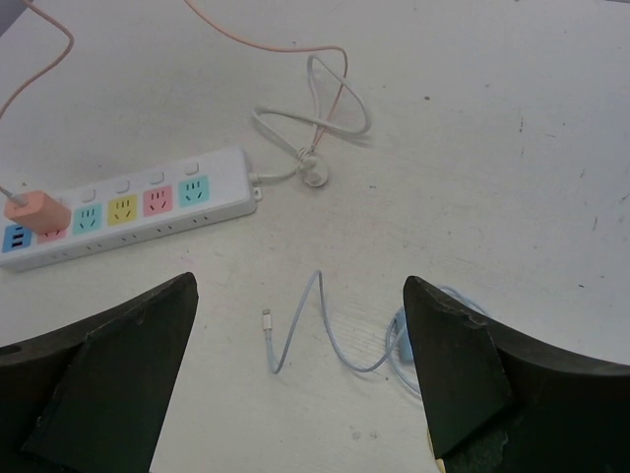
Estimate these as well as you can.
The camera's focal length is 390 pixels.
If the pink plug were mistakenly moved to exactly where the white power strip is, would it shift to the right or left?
right
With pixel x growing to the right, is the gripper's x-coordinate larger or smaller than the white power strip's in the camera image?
larger
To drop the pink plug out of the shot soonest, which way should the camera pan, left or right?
right
